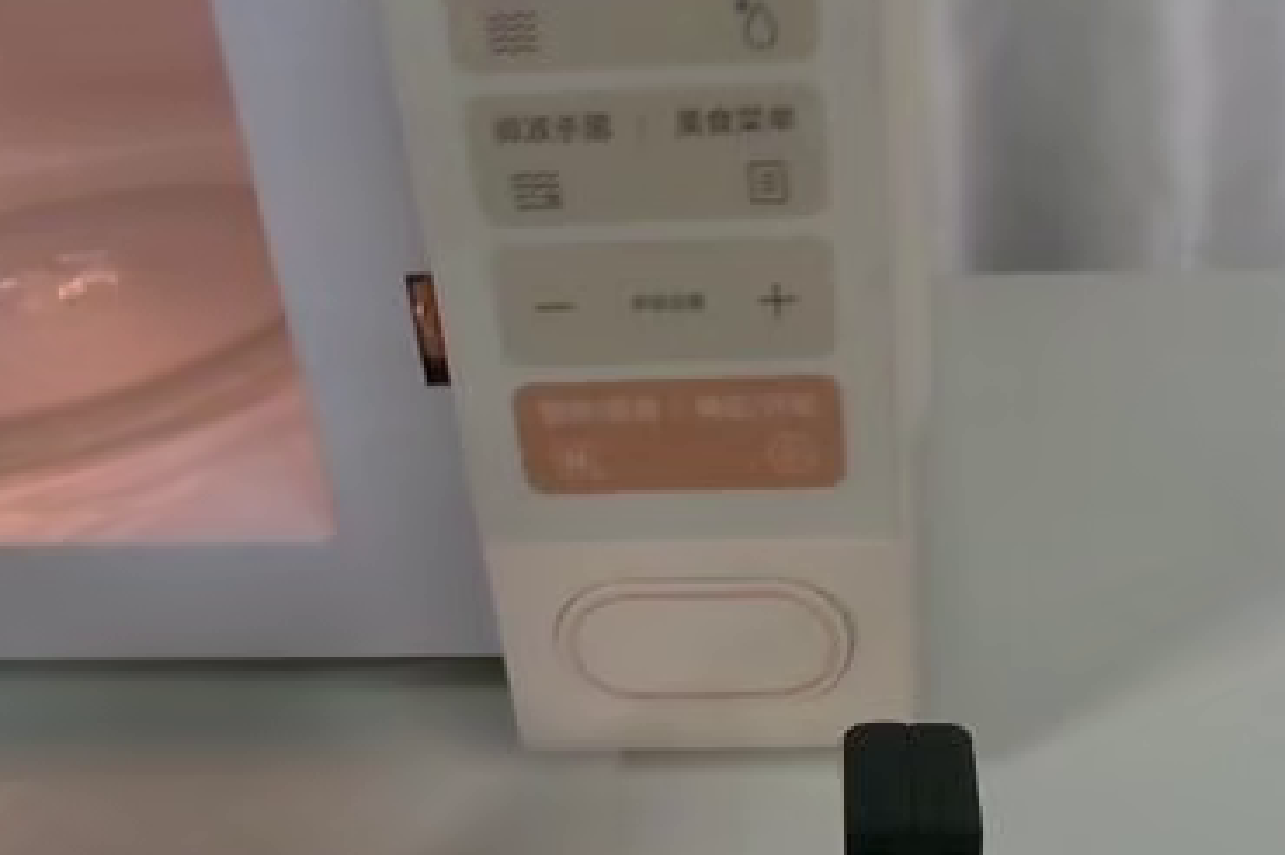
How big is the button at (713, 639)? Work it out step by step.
True span: about 5.8 cm
Opposite edges: (557, 639), (852, 639)
Span in the image = 852 - 557 = 295 px
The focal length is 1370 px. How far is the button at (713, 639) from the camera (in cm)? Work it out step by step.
Depth = focal length * true span / span in the image = 1370 * 5.8 / 295 = 26.9 cm
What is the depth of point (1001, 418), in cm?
41.5
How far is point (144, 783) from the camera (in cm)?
29.2
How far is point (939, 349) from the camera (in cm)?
45.5
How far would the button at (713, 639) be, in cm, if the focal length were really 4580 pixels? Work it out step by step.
Depth = focal length * true span / span in the image = 4580 * 5.8 / 295 = 90.0 cm
